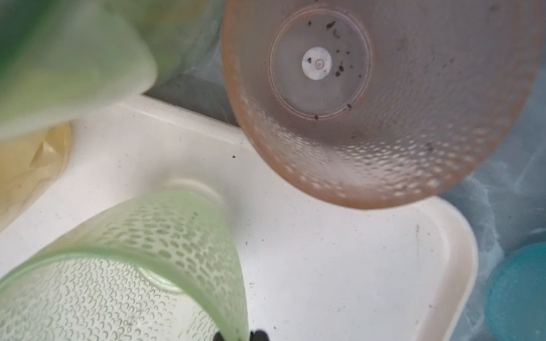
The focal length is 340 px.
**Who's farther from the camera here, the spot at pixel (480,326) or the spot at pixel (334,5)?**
Of the spot at pixel (480,326) and the spot at pixel (334,5), the more distant from the viewpoint is the spot at pixel (480,326).

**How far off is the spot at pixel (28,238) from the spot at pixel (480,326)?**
Taking depth into account, the spot at pixel (480,326) and the spot at pixel (28,238) are 23.3 cm apart.

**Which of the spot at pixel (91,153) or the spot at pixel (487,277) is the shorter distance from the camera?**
Of the spot at pixel (91,153) and the spot at pixel (487,277), the lower depth value goes to the spot at pixel (91,153).

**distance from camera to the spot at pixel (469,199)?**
Looking through the camera, the spot at pixel (469,199) is about 17.5 cm away.

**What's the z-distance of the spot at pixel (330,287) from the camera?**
In camera coordinates, the spot at pixel (330,287) has a depth of 17.8 cm.

